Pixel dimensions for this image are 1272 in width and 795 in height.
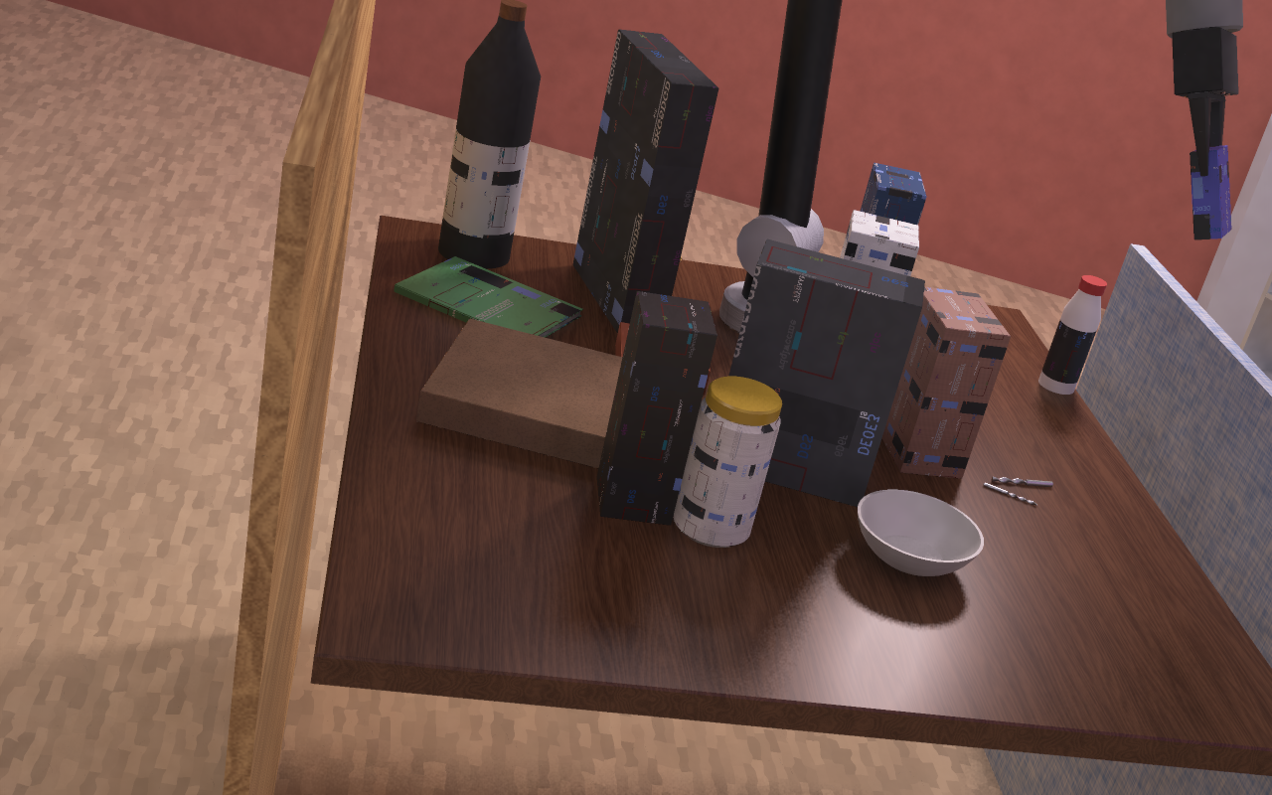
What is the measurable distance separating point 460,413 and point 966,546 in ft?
1.638

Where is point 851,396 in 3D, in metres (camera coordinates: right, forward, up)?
(0.206, 1.489, 0.001)

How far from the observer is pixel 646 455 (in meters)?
1.403

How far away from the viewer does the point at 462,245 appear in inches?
73.01

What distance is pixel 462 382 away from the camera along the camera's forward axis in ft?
5.027

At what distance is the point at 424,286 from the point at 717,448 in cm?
53.4

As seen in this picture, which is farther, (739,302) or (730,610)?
(739,302)

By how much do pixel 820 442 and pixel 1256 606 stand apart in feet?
1.802

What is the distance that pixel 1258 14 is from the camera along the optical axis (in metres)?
3.670

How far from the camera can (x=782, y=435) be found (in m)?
1.522

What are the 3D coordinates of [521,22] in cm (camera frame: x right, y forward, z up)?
(-13.0, 176.2, 42.5)

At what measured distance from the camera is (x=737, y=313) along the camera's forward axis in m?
1.838

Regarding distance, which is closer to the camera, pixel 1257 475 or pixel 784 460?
pixel 784 460

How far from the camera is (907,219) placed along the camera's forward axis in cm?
191.2

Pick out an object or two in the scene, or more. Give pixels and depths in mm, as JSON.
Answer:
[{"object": "box", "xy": [655, 407], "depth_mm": 1380}]

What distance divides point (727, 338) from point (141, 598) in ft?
3.256

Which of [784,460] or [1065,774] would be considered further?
[1065,774]

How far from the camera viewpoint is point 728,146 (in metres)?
4.172
